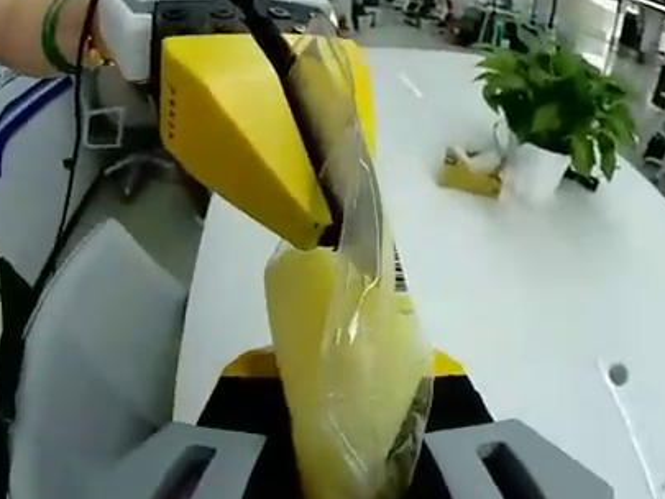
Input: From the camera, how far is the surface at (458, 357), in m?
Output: About 0.425 m from the camera.
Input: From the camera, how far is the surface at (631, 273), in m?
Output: About 0.494 m from the camera.
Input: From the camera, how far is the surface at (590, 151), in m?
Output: About 0.493 m from the camera.
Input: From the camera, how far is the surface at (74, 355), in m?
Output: About 0.294 m from the camera.
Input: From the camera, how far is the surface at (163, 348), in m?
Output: About 0.421 m from the camera.
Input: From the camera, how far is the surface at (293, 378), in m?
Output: About 0.073 m from the camera.
